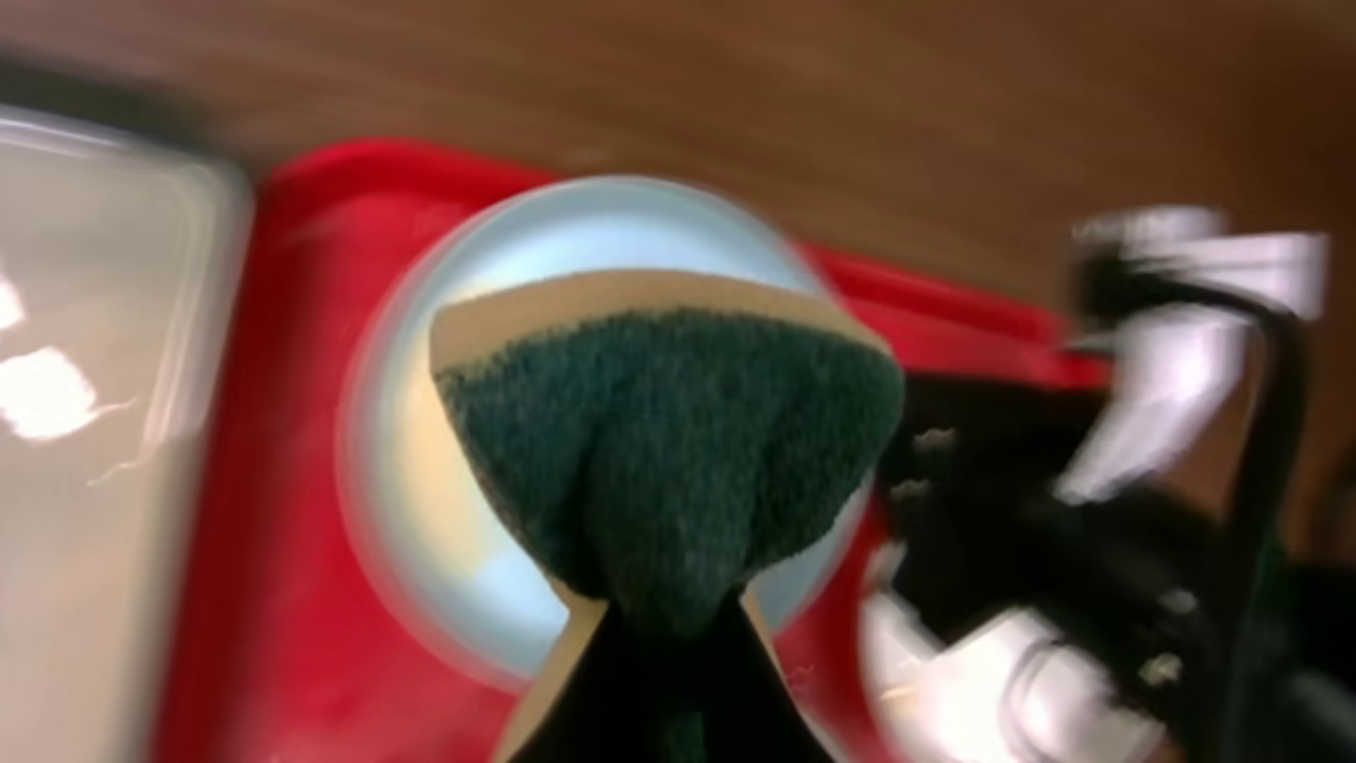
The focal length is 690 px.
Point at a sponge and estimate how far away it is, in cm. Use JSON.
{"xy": [674, 401], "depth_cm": 7.8}
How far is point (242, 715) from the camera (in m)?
0.223
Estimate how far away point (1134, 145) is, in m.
0.395
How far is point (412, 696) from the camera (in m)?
0.243
